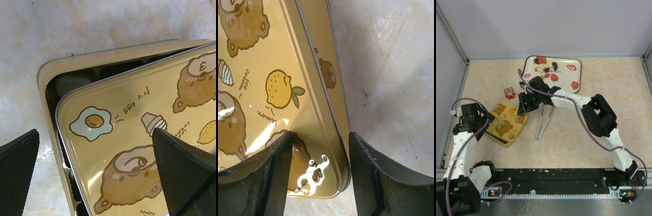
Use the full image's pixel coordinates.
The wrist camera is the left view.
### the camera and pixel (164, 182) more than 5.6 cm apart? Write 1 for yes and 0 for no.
1

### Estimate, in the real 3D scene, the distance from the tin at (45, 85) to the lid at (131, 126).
~7.7 cm

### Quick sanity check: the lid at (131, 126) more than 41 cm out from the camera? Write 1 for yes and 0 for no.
0

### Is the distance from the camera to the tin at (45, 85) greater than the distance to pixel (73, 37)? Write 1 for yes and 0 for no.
0

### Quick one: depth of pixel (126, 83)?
~15.0 cm

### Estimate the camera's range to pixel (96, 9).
~19.0 cm

